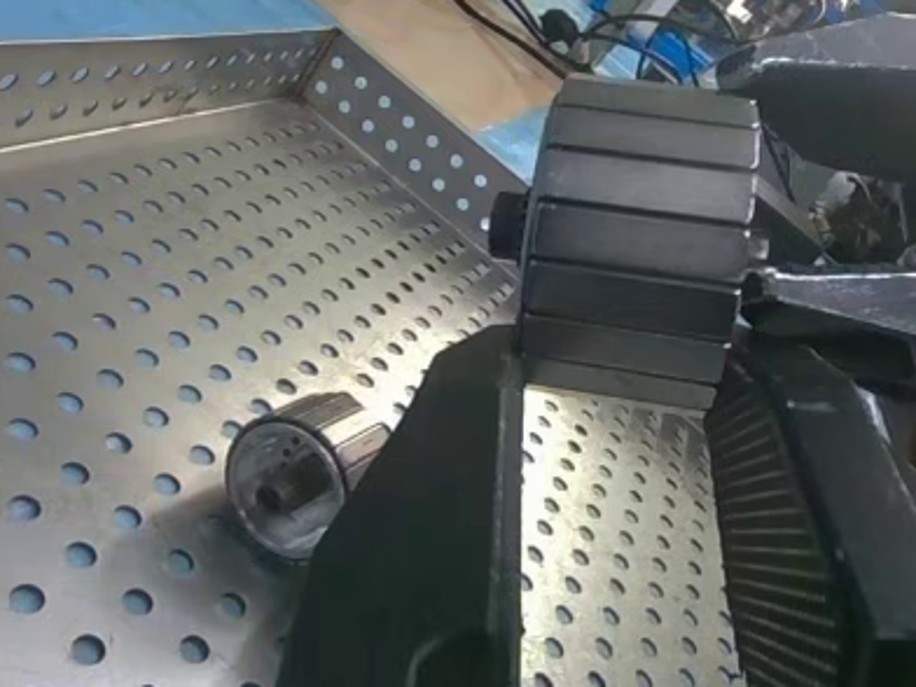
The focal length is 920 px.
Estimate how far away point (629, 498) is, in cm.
32.7
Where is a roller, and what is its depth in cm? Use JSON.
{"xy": [636, 230], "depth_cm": 9.7}
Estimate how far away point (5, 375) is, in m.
0.198
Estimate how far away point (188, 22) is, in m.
0.421
